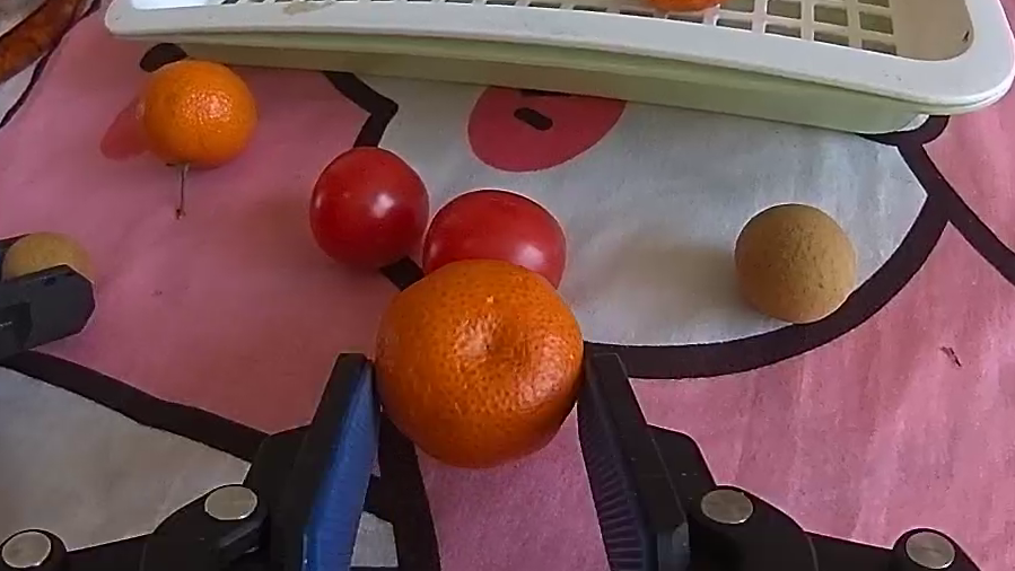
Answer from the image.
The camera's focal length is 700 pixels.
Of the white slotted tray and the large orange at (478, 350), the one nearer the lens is the large orange.
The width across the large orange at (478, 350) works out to 0.04 m.
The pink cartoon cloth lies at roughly 0.11 m from the camera.
